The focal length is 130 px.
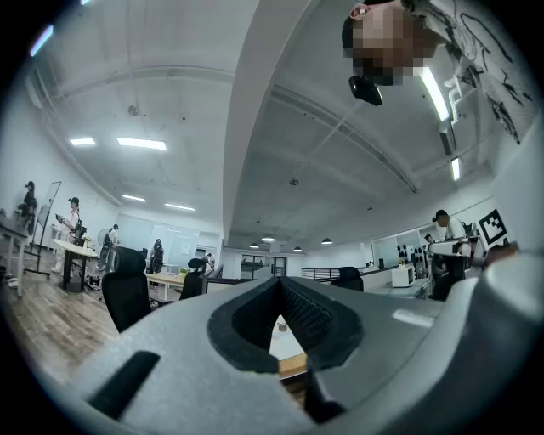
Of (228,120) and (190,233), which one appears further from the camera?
(190,233)

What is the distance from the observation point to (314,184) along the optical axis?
374.2cm

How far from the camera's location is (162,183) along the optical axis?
3.853 m

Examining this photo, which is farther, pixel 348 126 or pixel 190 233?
pixel 190 233

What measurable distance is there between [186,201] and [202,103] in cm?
440.1

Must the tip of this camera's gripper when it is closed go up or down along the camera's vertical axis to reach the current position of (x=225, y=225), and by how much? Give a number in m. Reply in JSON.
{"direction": "down", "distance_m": 0.264}

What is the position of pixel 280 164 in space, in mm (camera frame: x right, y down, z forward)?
(95, -1271, 3122)

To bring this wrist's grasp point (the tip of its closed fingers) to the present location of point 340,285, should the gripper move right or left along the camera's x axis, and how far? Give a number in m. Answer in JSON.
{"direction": "right", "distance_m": 0.757}

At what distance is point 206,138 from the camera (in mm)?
2492

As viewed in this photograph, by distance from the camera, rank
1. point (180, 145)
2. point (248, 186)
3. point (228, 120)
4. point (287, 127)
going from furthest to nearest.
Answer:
point (248, 186), point (180, 145), point (287, 127), point (228, 120)

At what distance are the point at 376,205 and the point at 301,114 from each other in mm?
4656

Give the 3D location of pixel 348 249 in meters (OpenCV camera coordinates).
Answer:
(3.636, 1.775, 5.910)

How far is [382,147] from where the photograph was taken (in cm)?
207.2

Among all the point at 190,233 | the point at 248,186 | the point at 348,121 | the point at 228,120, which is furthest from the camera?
the point at 190,233

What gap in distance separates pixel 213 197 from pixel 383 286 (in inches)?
223.92

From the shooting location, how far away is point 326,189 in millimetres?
3935

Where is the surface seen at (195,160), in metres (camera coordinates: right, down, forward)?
(-2.230, -1.512, 3.072)

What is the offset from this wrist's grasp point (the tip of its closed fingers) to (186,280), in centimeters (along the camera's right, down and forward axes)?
(-96.0, 65.3, 100.2)

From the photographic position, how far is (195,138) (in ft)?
7.983

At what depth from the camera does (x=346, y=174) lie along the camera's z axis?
325.2 cm

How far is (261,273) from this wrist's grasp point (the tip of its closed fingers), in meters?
8.036

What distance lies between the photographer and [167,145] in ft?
8.136

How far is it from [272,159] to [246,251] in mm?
5991

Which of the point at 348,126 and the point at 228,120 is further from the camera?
the point at 348,126

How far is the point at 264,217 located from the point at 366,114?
16.831 feet

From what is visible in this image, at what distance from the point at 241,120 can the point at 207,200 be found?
196.27 inches

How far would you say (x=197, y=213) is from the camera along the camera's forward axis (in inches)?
205.59
